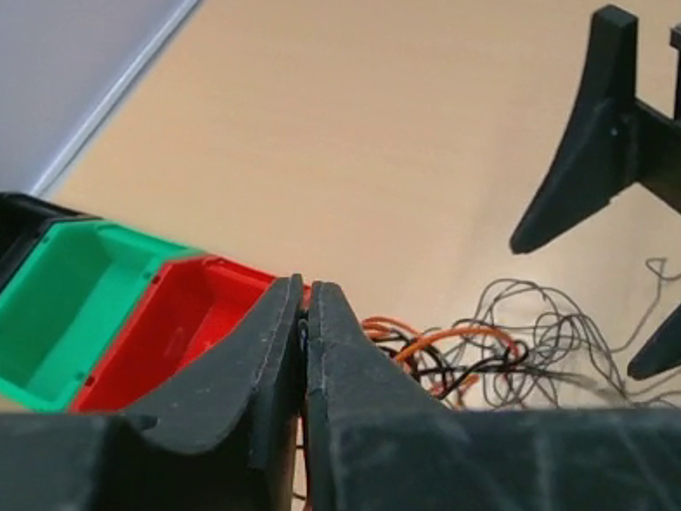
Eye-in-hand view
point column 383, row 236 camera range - 60 cm
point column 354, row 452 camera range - 3 cm
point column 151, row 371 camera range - 54 cm
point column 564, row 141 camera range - 32 cm
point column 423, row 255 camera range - 58 cm
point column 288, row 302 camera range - 12 cm
